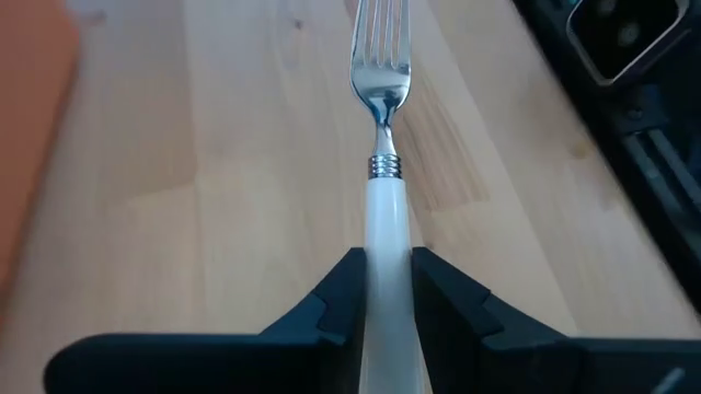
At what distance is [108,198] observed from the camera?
0.547 ft

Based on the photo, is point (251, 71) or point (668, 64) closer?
point (668, 64)

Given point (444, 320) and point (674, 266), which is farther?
point (674, 266)

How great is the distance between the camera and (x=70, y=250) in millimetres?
158

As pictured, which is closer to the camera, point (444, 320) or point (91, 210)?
point (444, 320)

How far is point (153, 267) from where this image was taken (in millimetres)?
154

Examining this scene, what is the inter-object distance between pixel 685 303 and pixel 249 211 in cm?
18.7

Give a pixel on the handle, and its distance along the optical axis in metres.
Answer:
(386, 273), 0.096 metres

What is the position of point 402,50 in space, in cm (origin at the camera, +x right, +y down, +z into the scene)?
(1.8, -5.4, 12.9)

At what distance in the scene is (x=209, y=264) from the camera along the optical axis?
154mm

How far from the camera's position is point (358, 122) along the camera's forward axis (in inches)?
7.01

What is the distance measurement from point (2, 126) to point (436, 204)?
183 mm

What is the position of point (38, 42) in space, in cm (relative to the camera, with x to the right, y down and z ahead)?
(-14.6, -7.3, 16.2)

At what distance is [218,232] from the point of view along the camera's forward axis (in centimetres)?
15.9

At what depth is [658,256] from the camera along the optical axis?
0.490ft

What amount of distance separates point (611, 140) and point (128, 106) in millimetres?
243

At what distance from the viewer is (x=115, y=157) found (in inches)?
6.90

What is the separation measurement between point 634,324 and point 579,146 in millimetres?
81
